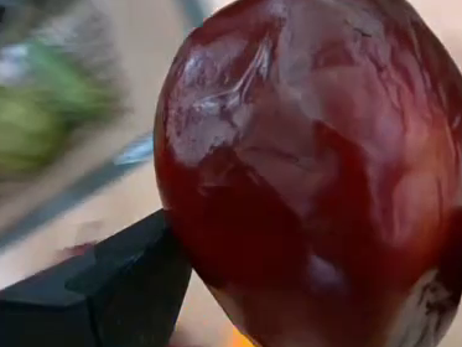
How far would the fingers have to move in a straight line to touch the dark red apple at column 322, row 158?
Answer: 0.046 metres.
